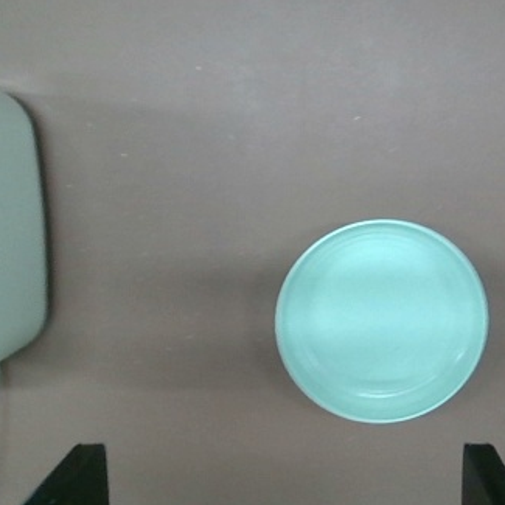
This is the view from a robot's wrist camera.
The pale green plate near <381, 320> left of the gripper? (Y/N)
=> N
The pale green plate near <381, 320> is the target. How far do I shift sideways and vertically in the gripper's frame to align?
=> 6.5 cm to the right; 6.6 cm down
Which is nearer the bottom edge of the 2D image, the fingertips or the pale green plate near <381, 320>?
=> The fingertips
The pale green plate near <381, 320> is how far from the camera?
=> About 59.2 cm
